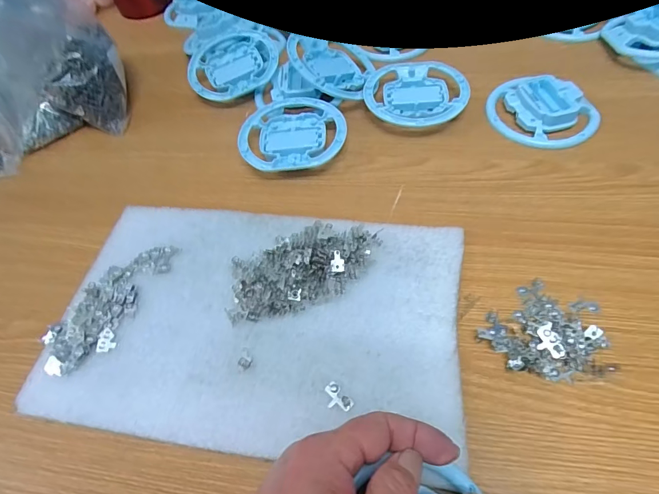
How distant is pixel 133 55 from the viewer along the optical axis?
1.835 feet

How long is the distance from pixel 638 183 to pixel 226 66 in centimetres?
44.4

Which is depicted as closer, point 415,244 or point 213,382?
point 213,382

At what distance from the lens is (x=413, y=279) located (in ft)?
1.007

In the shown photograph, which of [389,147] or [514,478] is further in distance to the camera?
[389,147]

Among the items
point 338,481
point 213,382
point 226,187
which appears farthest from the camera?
point 226,187

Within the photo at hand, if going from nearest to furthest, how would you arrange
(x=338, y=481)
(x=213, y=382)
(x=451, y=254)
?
(x=338, y=481) < (x=213, y=382) < (x=451, y=254)

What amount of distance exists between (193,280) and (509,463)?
0.851 feet

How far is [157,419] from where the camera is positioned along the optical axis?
0.271 m

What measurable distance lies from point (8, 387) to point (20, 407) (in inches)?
1.82

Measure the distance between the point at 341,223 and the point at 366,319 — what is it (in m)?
0.087

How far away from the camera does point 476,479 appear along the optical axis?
238mm

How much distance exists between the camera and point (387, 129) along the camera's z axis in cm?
42.1

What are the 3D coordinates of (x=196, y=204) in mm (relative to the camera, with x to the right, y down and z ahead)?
(-127, -40, 384)

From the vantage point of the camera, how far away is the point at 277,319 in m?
0.299

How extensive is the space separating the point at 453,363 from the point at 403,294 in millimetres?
60

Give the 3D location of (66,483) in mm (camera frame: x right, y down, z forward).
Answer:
(-173, 156, 264)

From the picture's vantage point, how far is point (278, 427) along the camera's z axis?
0.855ft

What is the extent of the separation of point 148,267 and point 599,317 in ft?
1.150

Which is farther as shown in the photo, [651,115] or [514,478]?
[651,115]

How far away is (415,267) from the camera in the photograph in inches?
12.32

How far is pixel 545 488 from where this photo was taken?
0.236 meters

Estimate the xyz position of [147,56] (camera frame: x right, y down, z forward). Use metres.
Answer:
(-0.257, -0.268, 0.567)
